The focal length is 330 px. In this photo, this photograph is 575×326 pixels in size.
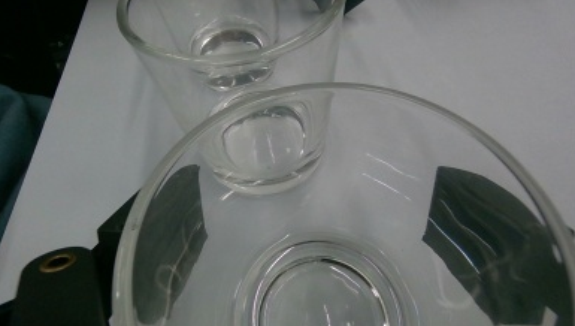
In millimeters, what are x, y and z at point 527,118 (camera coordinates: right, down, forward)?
(129, -24, 173)

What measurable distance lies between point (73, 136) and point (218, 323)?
151mm

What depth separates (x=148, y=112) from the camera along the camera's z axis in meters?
0.197

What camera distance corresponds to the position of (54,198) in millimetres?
166

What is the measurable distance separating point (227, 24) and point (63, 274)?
0.180 metres

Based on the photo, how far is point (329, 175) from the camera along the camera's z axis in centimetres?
14.8

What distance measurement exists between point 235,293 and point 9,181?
15.8cm

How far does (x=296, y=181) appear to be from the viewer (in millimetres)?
143

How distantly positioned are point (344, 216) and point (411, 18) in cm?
17.1

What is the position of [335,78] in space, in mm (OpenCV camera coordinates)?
(30, -52, 201)

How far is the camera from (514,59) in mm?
200

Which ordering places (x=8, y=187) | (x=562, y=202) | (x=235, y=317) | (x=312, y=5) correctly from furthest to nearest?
(x=312, y=5), (x=8, y=187), (x=562, y=202), (x=235, y=317)

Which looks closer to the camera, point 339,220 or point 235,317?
point 235,317

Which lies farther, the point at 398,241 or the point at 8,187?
the point at 8,187

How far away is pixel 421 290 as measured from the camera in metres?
0.102

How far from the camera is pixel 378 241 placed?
122 millimetres

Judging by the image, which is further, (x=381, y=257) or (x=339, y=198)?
(x=339, y=198)

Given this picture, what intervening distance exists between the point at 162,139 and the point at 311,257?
0.113 m

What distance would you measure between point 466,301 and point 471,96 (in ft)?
0.428

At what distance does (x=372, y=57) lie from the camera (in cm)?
21.0

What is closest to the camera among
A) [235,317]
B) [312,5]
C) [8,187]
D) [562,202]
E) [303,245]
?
[235,317]

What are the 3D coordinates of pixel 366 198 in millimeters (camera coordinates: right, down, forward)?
(34, 15, 141)

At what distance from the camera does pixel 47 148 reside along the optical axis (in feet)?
0.610
